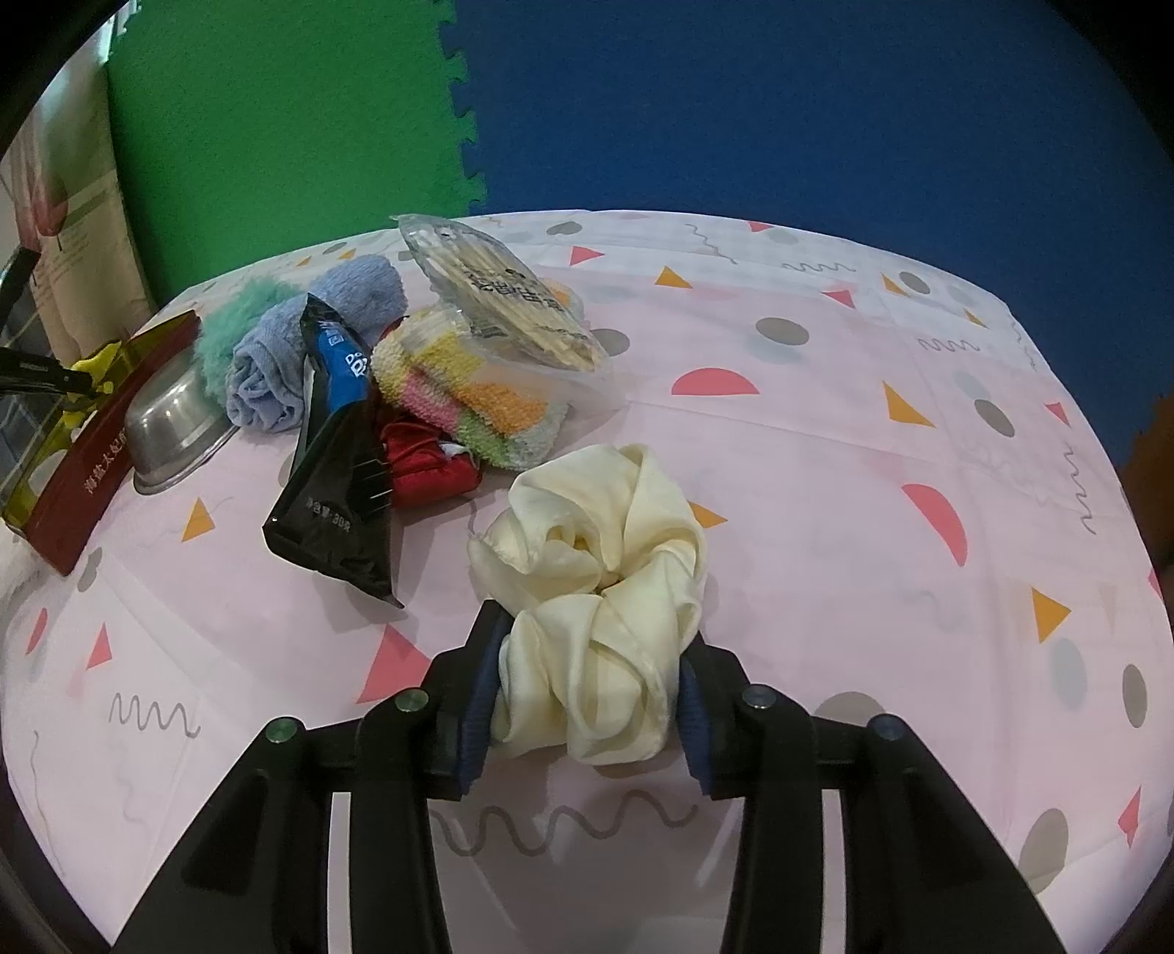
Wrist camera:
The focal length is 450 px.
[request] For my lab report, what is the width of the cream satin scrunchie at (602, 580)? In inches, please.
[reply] 1.7 in
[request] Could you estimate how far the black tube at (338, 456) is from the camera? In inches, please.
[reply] 4.4 in
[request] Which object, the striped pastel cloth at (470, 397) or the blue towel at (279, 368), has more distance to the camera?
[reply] the blue towel
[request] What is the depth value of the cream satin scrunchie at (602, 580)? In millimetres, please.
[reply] 102 mm
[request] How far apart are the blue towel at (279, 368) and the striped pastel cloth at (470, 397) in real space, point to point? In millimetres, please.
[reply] 113 mm
